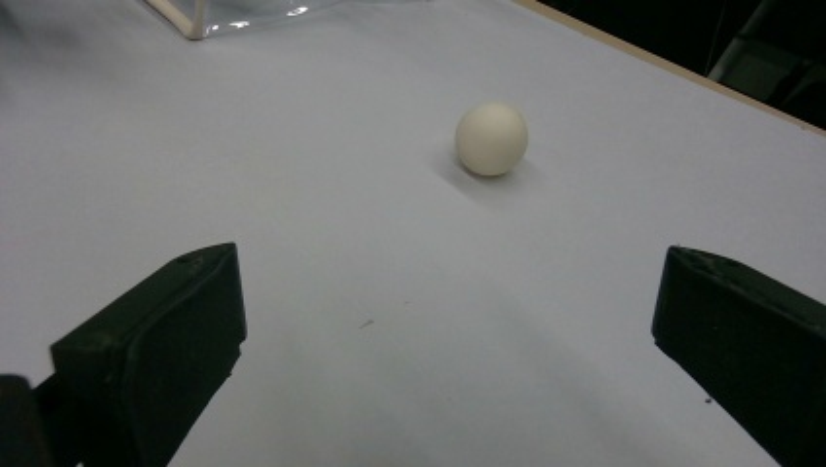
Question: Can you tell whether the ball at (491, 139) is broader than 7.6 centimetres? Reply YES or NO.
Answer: NO

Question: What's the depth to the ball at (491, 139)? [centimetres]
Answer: ~22.0 centimetres

